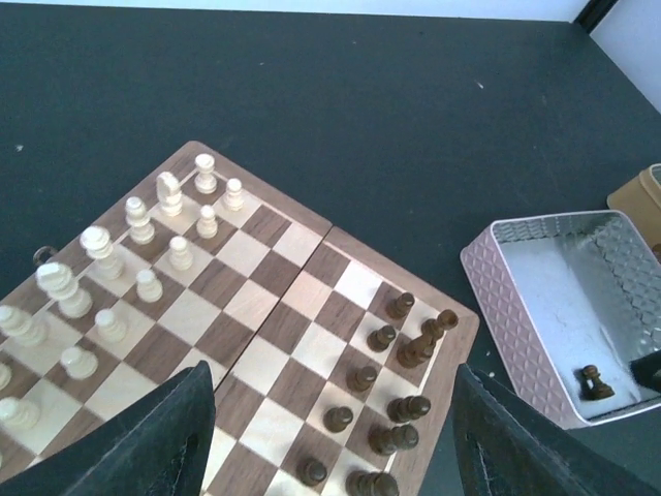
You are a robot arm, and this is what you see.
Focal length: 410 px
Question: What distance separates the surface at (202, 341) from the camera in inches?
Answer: 10.5 inches

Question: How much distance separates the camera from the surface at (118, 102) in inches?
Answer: 14.9 inches

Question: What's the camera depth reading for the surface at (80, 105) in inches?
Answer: 14.4 inches

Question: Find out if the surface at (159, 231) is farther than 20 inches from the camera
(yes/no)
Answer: No

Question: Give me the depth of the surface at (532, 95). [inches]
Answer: 21.9 inches

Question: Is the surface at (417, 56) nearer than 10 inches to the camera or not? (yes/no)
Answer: No

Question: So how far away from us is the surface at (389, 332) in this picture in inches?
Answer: 10.8 inches

